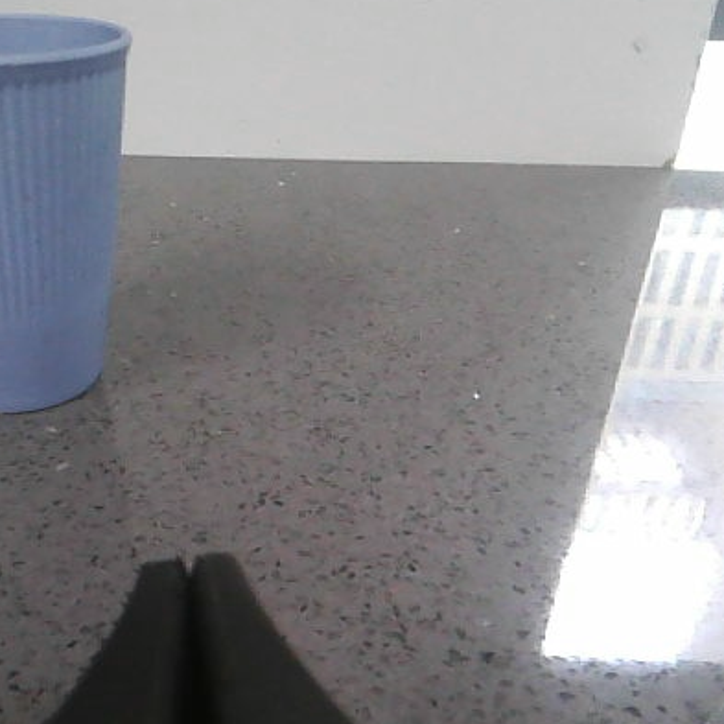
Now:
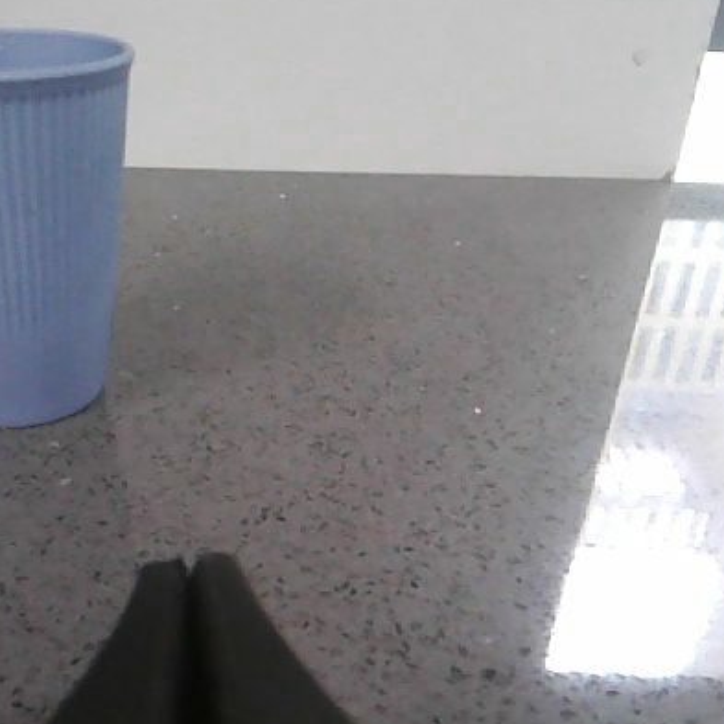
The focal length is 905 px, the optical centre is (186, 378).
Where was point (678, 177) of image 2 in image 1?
[679, 165]
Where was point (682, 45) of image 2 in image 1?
[683, 33]
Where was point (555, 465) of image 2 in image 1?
[554, 450]
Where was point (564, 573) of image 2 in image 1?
[563, 557]
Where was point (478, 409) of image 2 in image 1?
[477, 395]
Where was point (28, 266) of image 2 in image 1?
[24, 250]
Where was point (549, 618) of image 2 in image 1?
[548, 600]
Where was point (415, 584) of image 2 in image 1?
[413, 568]
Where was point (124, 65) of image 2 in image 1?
[121, 50]
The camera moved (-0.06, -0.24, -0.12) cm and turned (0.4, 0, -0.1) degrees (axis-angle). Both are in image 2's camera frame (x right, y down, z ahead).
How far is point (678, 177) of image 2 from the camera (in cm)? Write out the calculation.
In image 1: (679, 165)
Lens distortion: small
Corrected for the turn = (679, 165) rotated by (-0.4, 0, 0.1) degrees = (679, 173)
Shift in y = 173 - 177 = -4 px, too small to triangulate
Estimated depth ≈ 53.7 cm
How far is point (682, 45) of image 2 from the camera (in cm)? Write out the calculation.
In image 1: (683, 33)
Lens distortion: small
Corrected for the turn = (683, 33) rotated by (-0.4, 0, 0.1) degrees = (682, 41)
Shift in y = 41 - 45 = -4 px, too small to triangulate
Estimated depth ≈ 50.0 cm
